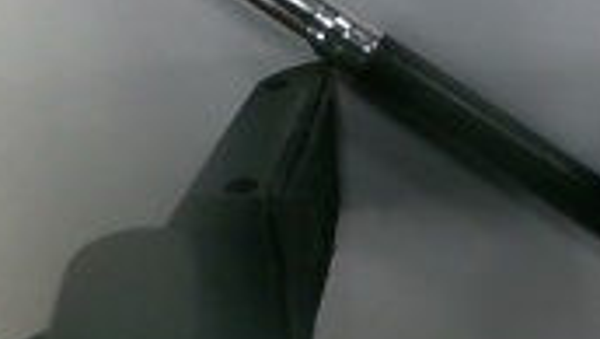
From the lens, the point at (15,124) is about 12 centimetres away.
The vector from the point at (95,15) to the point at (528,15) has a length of 6 centimetres.
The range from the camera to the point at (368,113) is 11 centimetres.
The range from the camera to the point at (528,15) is 10 centimetres.
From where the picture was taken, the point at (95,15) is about 11 centimetres away.
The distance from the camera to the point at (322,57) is 10 centimetres.
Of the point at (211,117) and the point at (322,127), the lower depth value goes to the point at (322,127).
